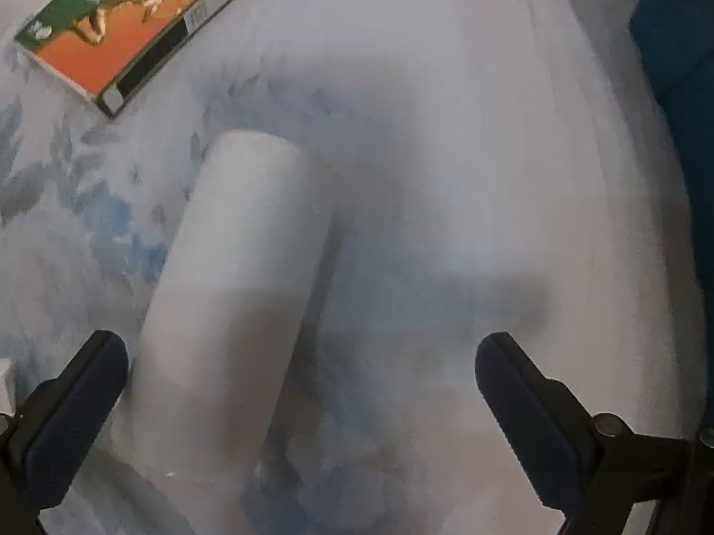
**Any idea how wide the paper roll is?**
42 millimeters

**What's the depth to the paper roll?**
110 millimeters

